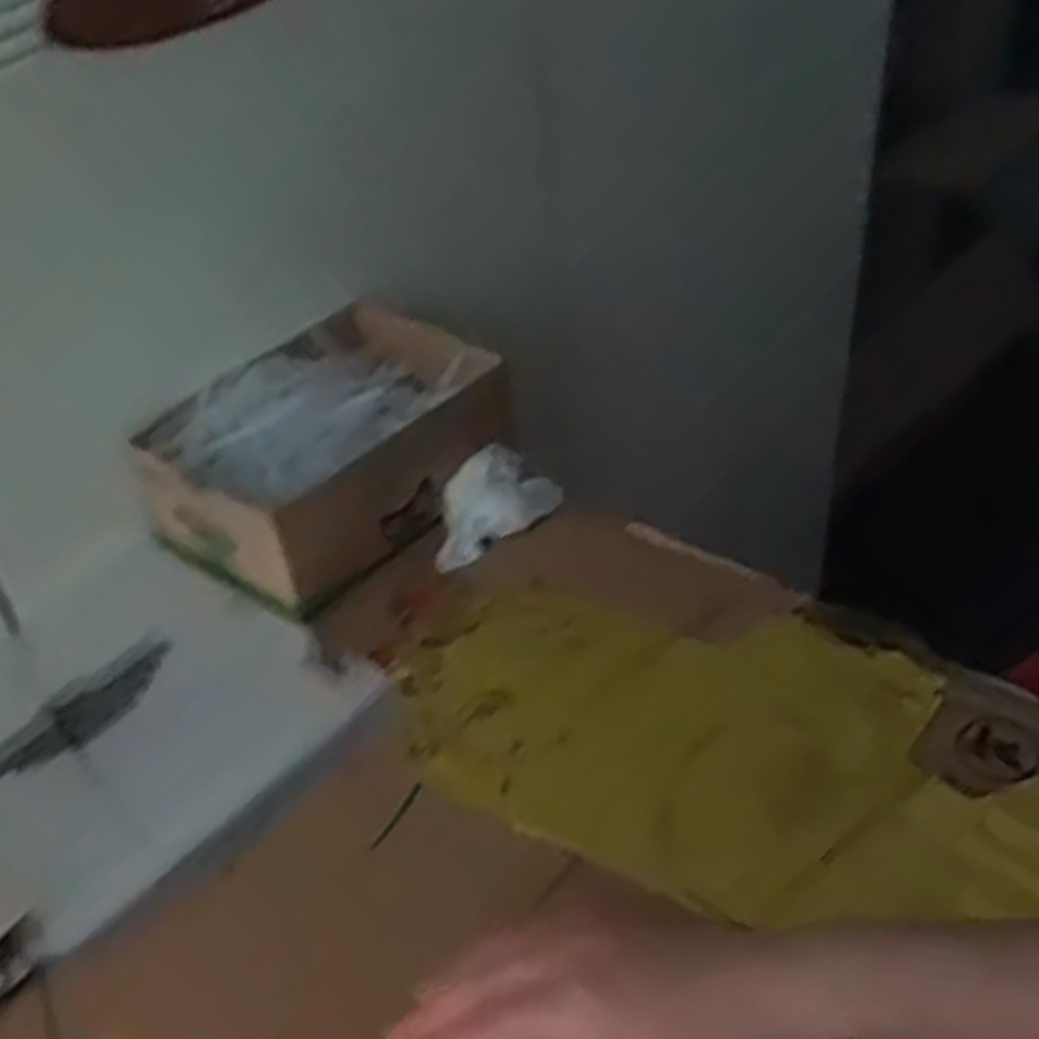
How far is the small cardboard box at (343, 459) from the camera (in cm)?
72.3
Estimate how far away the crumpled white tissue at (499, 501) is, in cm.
71.7
